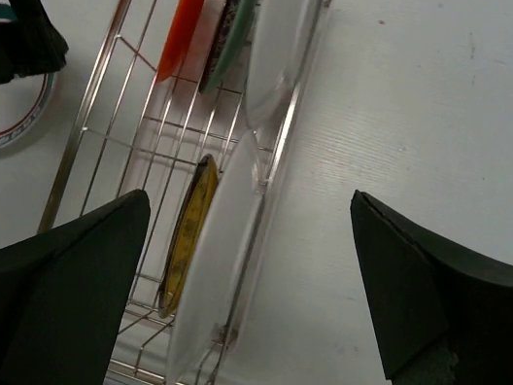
Fingertips to the yellow plate seen at (197, 200), what's the distance in mm? Digits only. 271
The similar teal-rimmed plate seen at (233, 24) left of the gripper? Answer yes or no. yes
How much distance separates the camera from the similar teal-rimmed plate seen at (233, 24) in mm? Digits only. 326
How far does the hand need to go straight ahead to be even with the dish rack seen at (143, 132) in mm? Digits only. 235
how much do we shift the wrist sideways to center the fingers on the dish rack
In mm, please. Digits only. Positive means right. -145
